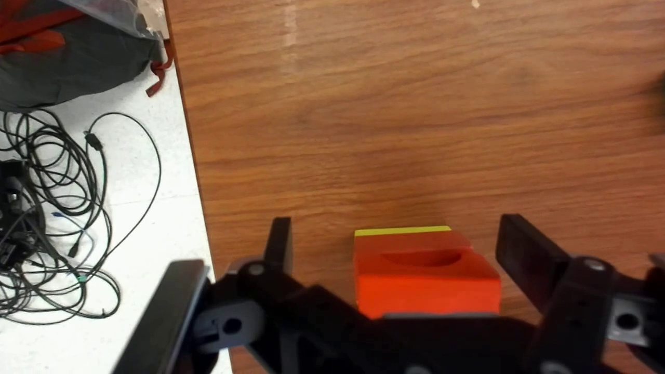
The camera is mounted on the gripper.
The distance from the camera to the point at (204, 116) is 258 millimetres.
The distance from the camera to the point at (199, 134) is 260 millimetres.
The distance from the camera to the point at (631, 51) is 230 millimetres.
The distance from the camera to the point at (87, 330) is 1207 millimetres.
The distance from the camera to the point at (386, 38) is 242 millimetres.
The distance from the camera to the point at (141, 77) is 1030 millimetres.
